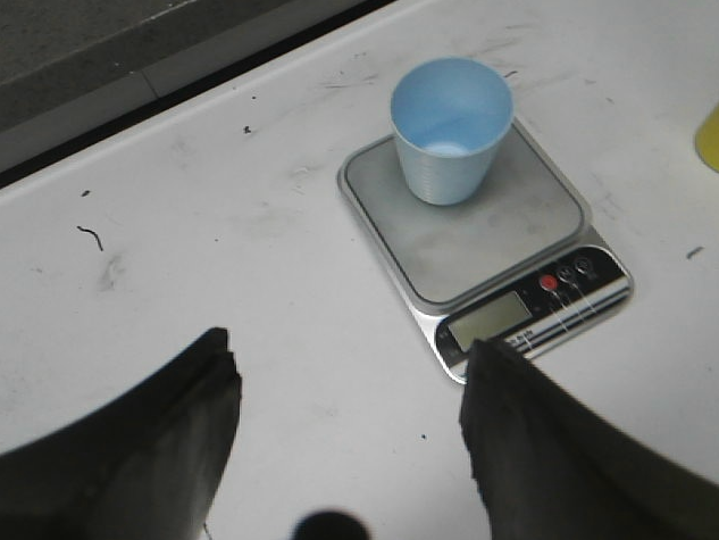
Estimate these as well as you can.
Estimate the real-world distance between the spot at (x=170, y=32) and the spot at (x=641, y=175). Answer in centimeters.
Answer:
38.8 cm
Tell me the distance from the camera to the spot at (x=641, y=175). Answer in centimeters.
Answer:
43.9 cm
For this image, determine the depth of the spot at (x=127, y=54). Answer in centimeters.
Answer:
43.4 cm
